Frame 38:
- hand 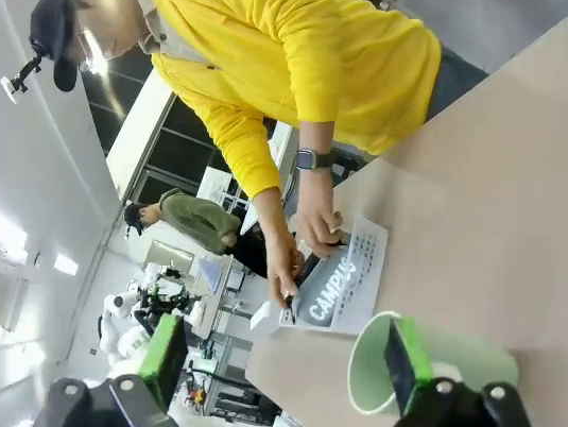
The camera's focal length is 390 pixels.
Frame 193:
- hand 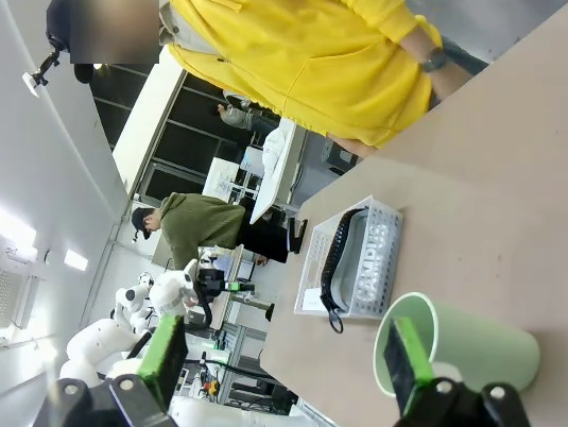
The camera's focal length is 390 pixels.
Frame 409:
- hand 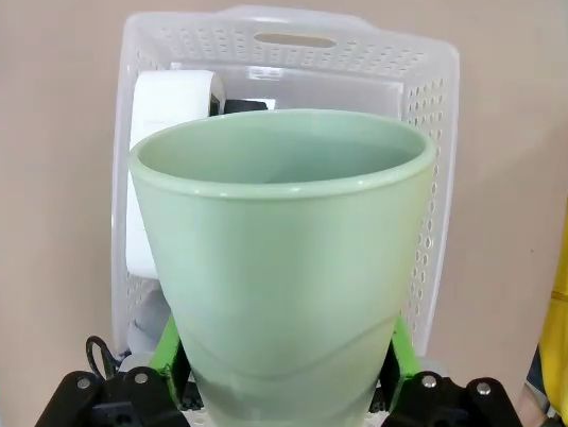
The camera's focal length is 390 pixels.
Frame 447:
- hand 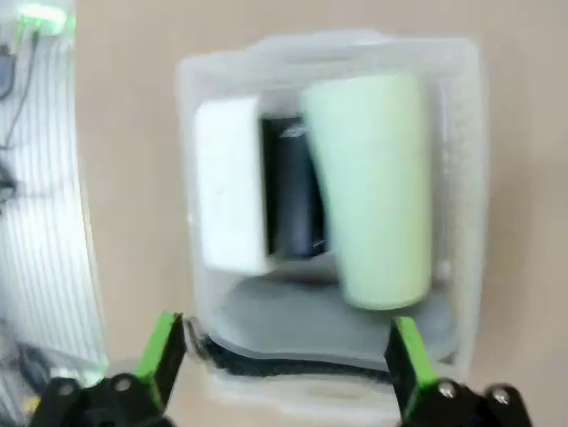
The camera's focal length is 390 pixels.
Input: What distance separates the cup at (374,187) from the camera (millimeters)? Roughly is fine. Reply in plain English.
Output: Relative to the camera, the cup at (374,187) sits at a depth of 233 mm.
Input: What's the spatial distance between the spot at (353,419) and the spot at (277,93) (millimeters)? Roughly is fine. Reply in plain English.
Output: The distance separating the spot at (353,419) and the spot at (277,93) is roughly 331 mm.
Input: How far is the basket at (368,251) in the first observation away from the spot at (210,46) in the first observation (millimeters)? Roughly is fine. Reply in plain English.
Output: The straight-line distance between the basket at (368,251) in the first observation and the spot at (210,46) in the first observation is 502 mm.
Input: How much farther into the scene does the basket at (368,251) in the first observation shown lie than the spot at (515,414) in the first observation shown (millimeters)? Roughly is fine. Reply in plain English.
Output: Along the optical axis, the basket at (368,251) in the first observation shown is offset behind the spot at (515,414) in the first observation shown by 557 mm.
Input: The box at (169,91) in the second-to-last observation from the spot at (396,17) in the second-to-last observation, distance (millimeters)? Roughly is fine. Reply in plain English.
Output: Straight-line distance, the box at (169,91) in the second-to-last observation to the spot at (396,17) in the second-to-last observation: 190 mm.
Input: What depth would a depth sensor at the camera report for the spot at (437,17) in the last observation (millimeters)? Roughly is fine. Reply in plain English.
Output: From where the picture was taken, the spot at (437,17) in the last observation is about 263 mm away.
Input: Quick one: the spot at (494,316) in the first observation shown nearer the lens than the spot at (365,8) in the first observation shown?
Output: yes
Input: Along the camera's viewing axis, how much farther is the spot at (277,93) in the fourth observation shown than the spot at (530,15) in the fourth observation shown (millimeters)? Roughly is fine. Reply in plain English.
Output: The offset in depth of the spot at (277,93) in the fourth observation shown relative to the spot at (530,15) in the fourth observation shown is 97 mm.
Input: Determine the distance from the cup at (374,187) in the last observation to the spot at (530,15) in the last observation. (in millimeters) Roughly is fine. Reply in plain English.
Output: The distance from the cup at (374,187) in the last observation to the spot at (530,15) in the last observation is 198 mm.
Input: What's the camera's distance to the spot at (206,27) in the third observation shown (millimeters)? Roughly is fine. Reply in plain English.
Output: The spot at (206,27) in the third observation shown sits 214 mm from the camera.
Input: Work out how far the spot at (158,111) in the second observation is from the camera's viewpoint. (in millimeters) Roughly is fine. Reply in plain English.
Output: The camera sees the spot at (158,111) in the second observation at a depth of 4961 mm.
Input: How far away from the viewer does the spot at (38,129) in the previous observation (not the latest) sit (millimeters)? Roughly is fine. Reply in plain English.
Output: The camera sees the spot at (38,129) in the previous observation (not the latest) at a depth of 301 mm.
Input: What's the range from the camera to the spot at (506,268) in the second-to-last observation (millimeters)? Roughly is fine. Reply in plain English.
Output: The spot at (506,268) in the second-to-last observation appears at a camera distance of 289 mm.
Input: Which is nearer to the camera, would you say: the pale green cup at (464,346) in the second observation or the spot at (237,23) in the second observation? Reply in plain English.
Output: Comparing how far the pale green cup at (464,346) in the second observation and the spot at (237,23) in the second observation are from the camera, the nearer is the pale green cup at (464,346) in the second observation.
